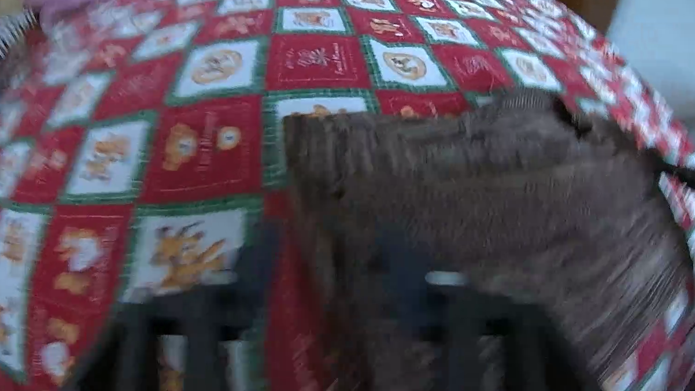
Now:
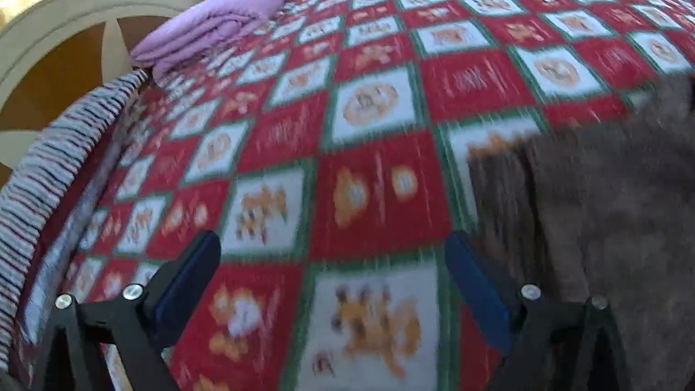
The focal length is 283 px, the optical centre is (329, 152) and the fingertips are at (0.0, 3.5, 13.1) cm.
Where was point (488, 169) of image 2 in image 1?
[296, 131]
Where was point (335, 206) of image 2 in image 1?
[165, 155]
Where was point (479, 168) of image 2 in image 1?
[289, 129]
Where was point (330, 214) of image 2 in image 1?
[161, 162]
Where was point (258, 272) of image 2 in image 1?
[98, 213]
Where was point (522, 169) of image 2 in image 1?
[334, 138]
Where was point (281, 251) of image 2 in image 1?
[118, 193]
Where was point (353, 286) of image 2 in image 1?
[174, 226]
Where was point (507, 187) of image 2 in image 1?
[314, 149]
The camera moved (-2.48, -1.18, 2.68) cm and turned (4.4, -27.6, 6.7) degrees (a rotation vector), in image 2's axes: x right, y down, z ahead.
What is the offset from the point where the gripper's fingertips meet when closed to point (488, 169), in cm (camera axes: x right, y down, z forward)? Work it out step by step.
Match in image 1: (296, 131)
Lens distortion: too large to triangulate
Depth by eye ≈ 14.7 cm
Right of the camera ≈ 9.3 cm
Down from the camera ≈ 1.0 cm
From the fingertips = (right, down, depth) − fingertips = (9.3, 1.0, 14.7) − (0.0, 3.5, 13.1) = (9.3, -2.5, 1.6) cm
Would closing now pinch that exact spot? no
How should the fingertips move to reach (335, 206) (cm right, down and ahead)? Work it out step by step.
Match in image 1: (165, 155)
Lens distortion: noticeable, but triangulation still works here
Corrected for the turn = (165, 155) rotated by (-4.4, 27.6, -6.7) degrees = (318, 185)
Shift in y = 185 − 206 = -21 px
Pixels from centre = 185 − 152 = 33 px
Depth = (focal length × move down − pixels from centre × move ahead) ÷ shift = (283 × (-1.18) − 33 × 2.68) ÷ (-21) = (-333.94 − 88.44) ÷ (-21) = -422.38 ÷ (-21) = 20.1 cm
Right of the camera = (x − centre x) × depth ÷ focal length = (335 − 329) × 20.1 ÷ 283 = 0.4 cm
Down from the camera = (y − centre y) × depth ÷ focal length = (206 − 152) × 20.1 ÷ 283 = 3.8 cm
From the fingertips = (right, down, depth) − fingertips = (0.4, 3.8, 20.1) − (0.0, 3.5, 13.1) = (0.4, 0.3, 7.0) cm
Would closing now pinch that exact spot? no
